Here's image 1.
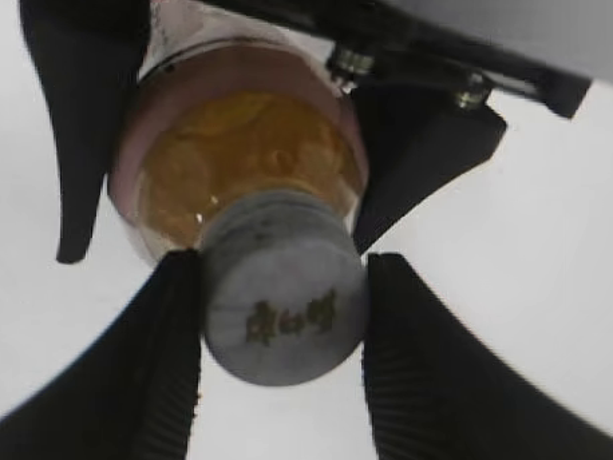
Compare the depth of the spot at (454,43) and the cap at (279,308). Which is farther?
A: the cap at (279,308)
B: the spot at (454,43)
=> B
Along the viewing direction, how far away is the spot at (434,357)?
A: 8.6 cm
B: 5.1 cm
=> A
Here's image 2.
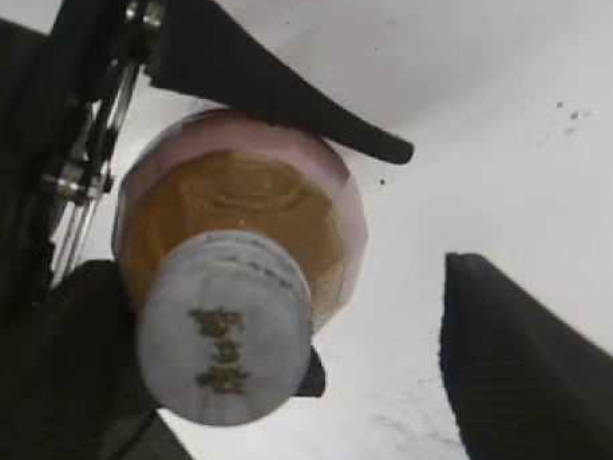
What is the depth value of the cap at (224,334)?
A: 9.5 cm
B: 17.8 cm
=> A
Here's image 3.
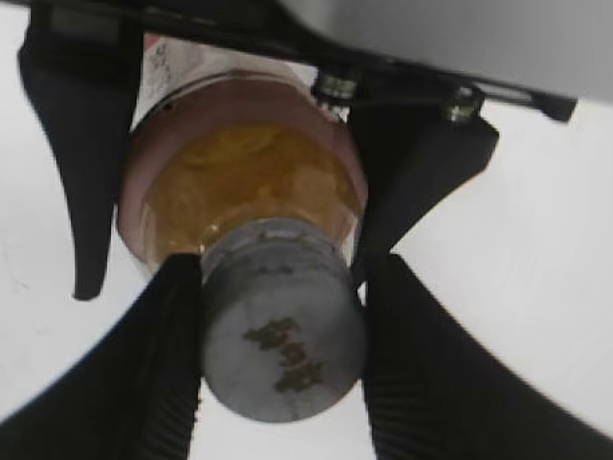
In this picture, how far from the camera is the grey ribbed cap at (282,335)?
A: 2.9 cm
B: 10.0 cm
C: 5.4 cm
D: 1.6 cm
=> B
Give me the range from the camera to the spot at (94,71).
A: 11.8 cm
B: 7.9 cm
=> A
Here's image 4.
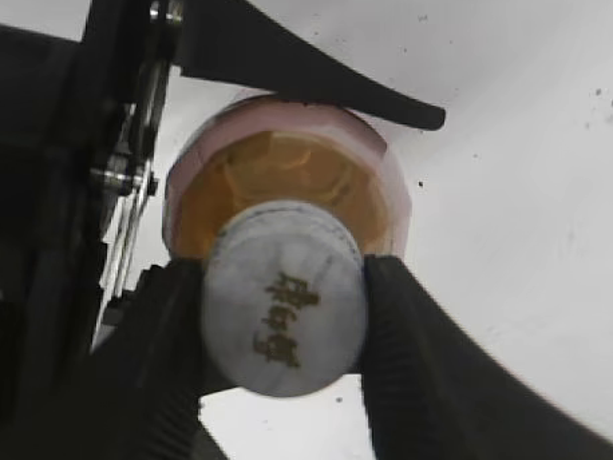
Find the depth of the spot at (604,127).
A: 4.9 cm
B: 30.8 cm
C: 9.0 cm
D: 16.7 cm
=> B
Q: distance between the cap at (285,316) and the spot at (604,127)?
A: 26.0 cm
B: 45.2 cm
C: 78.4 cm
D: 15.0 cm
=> A
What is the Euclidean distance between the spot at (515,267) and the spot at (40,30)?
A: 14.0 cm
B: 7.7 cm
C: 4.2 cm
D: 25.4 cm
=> D
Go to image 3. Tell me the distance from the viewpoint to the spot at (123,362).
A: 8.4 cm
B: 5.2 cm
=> A
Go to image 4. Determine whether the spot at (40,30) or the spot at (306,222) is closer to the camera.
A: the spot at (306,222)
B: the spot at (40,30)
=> A
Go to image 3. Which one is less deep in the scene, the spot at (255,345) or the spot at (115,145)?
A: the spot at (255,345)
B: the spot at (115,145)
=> A
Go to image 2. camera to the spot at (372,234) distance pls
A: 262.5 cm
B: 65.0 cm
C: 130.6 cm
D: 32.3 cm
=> D
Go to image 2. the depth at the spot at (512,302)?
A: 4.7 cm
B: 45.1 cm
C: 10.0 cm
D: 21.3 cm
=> C
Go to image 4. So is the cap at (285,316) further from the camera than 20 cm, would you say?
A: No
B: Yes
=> A
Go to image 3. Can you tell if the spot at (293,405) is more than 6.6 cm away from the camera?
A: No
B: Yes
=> B
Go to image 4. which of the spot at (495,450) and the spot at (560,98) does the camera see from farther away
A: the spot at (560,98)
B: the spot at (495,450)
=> A
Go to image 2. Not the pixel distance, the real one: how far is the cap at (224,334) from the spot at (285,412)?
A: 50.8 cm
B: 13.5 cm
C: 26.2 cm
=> C
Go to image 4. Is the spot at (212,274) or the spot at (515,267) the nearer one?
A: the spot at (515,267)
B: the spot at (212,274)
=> B
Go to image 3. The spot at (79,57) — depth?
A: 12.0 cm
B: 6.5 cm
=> A
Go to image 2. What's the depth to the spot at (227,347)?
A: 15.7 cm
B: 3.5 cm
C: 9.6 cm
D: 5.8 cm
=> C
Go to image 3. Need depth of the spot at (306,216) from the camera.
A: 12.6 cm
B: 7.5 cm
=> A
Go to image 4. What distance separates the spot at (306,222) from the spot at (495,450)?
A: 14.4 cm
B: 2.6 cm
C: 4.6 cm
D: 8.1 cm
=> C
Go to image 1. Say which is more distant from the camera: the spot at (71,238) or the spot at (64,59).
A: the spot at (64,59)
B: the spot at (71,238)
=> B
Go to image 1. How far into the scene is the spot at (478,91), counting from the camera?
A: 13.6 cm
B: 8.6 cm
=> A
